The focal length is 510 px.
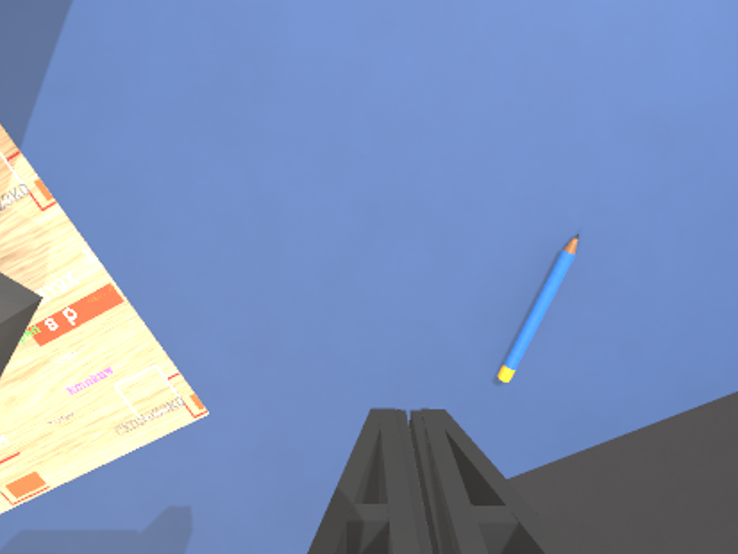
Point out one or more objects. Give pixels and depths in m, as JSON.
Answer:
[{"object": "pen", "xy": [538, 310], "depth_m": 0.348}]

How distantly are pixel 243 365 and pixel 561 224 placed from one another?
0.793 ft

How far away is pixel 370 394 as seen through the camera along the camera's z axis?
0.38m

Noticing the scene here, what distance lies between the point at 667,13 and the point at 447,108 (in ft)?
0.44

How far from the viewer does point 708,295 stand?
354 mm

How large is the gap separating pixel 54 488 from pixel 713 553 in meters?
1.49

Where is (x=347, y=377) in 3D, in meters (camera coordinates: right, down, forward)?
(-0.016, 0.074, 0.375)

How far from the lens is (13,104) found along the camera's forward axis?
1.023ft

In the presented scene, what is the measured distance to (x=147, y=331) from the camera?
362mm

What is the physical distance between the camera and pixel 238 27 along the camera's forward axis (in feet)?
0.98

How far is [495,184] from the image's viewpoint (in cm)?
32.9

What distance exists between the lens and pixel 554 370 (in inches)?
14.68

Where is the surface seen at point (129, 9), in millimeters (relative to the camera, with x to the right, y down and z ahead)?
(-141, -157, 295)

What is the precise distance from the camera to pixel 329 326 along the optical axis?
0.36 metres
